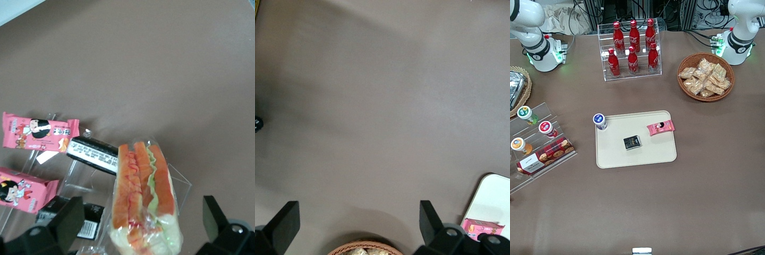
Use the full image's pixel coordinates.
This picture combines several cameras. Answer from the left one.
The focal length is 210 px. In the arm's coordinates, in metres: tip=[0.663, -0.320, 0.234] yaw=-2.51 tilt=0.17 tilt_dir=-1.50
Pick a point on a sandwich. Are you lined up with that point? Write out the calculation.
Sandwich: at (143, 199)
Spot straight below the gripper: (144, 195)
Error right in the image ≈ -0.002 m
Error up in the image ≈ -0.002 m
Image right, in the arm's axes = (cos(yaw), sin(yaw)) = (cos(-2.51), sin(-2.51)) = (-0.807, -0.590)
Image up, in the arm's axes = (-sin(yaw), cos(yaw)) = (0.590, -0.807)
Move = error right × image right + error up × image up = -0.002 × (-0.807, -0.590) + (-0.002) × (0.590, -0.807) = (0.000, 0.003) m
Target = tip + move = (0.663, -0.320) + (0.000, 0.003) = (0.663, -0.317) m
Distance to move = √(0.000² + 0.003²) = 0.003 m
Lined up (within 0.02 m)? 0.003 < 0.02, so yes
